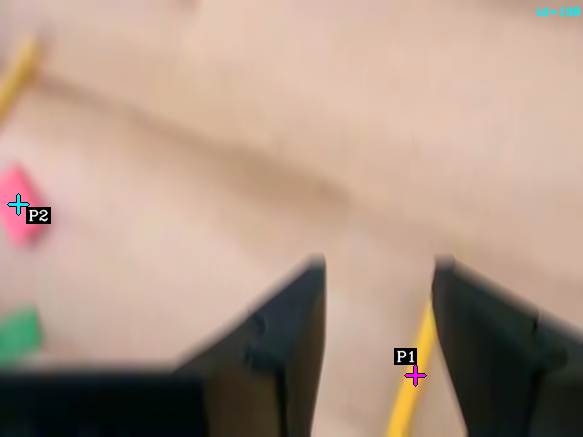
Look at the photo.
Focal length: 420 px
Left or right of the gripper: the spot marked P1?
right
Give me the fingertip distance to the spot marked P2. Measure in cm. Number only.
23.4
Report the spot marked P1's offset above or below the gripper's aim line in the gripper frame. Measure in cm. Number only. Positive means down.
6.8
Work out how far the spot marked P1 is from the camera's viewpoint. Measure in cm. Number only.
17.0
